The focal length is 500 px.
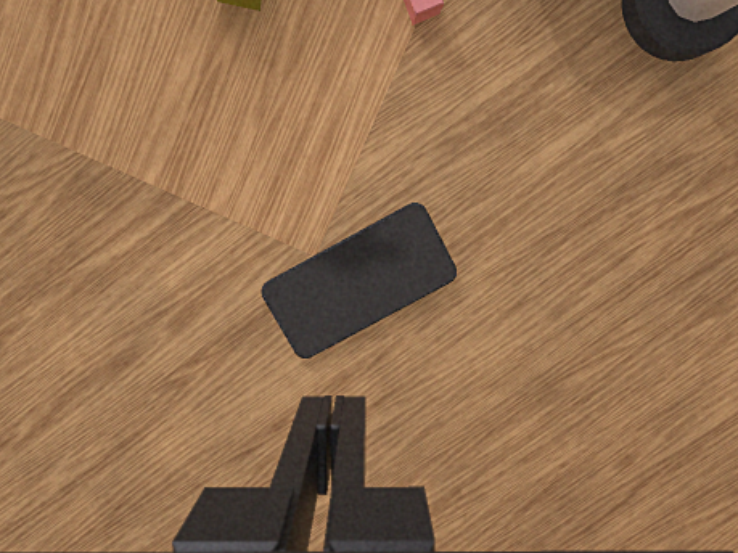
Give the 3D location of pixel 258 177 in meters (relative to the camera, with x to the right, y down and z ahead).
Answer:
(-0.084, -0.075, 0.379)

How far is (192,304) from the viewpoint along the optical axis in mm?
391

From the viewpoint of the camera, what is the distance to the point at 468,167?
1.257 feet

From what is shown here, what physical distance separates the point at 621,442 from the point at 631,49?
0.31m

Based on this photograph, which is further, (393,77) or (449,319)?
(449,319)

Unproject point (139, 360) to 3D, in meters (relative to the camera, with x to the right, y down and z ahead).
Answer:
(-0.183, 0.067, 0.396)

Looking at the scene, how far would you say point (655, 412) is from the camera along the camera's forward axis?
0.41m

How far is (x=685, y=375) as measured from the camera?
1.348 feet

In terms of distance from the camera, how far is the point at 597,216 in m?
0.39

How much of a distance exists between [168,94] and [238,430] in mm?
267

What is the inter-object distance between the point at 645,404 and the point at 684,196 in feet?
0.56

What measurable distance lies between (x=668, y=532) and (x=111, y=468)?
1.564ft

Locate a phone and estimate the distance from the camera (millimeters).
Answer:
(359, 280), 384 millimeters

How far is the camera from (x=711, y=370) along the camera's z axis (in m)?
0.41

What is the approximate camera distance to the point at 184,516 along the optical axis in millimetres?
415

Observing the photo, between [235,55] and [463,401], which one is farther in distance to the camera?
[463,401]

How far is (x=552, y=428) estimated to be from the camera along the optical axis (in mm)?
414
